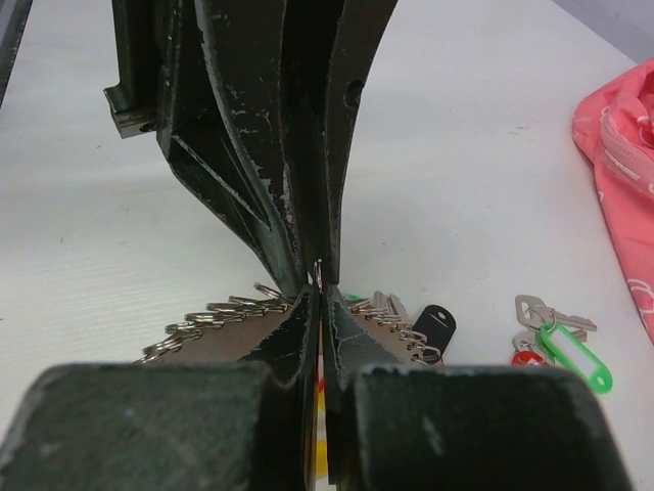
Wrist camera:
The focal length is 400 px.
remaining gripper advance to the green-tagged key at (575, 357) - 0.017 meters.
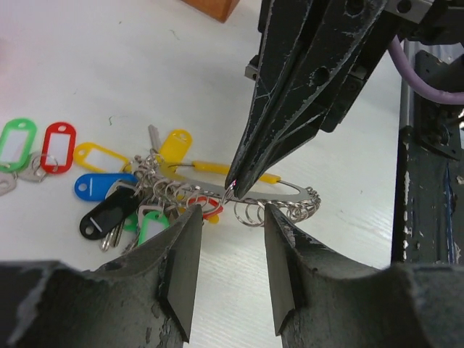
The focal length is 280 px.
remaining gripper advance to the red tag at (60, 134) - 0.096 meters.
